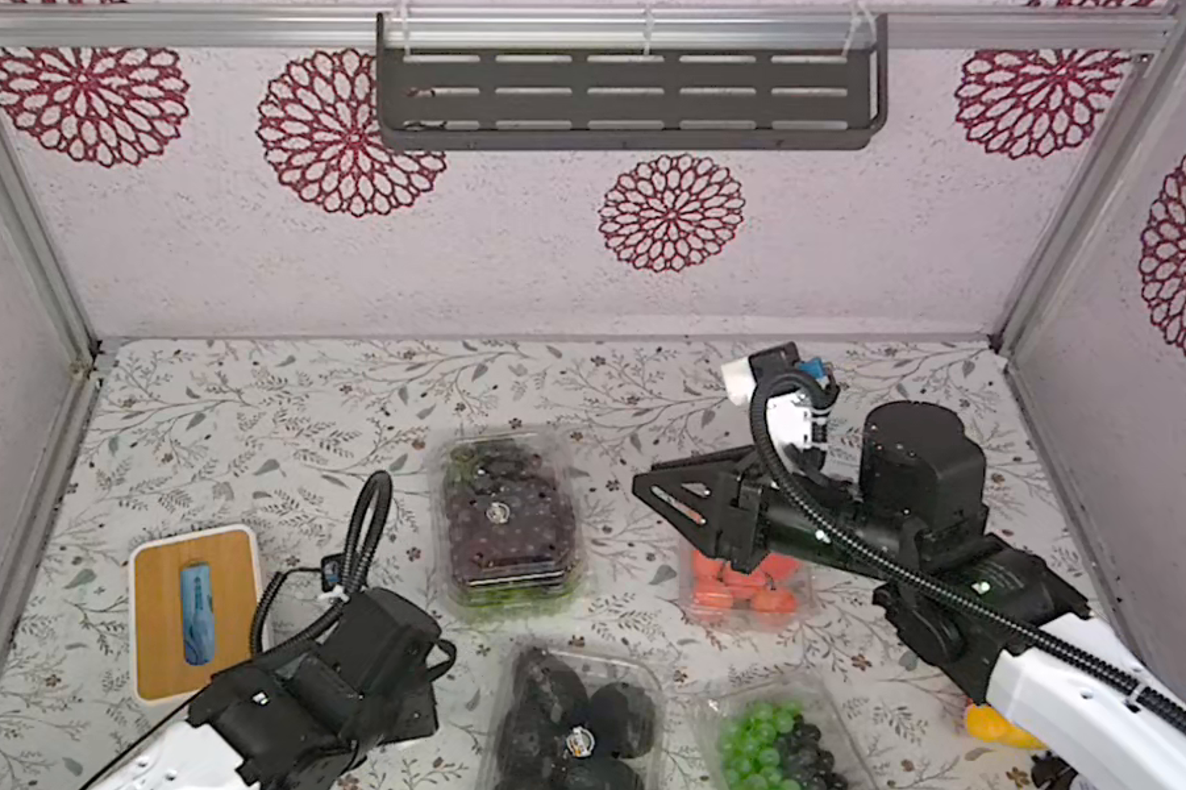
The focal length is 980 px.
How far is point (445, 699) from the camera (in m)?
0.940
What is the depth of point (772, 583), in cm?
97.2
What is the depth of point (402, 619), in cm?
63.2
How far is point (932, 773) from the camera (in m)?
0.891
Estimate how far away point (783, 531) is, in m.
0.647
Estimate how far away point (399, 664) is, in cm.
63.8
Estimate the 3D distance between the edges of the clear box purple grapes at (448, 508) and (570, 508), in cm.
12.8
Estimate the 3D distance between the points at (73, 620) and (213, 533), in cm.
16.8
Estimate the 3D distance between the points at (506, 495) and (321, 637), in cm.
37.7
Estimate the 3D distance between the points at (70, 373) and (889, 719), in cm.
104.8
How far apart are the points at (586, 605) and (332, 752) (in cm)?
45.3
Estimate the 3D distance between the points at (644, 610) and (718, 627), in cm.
7.5
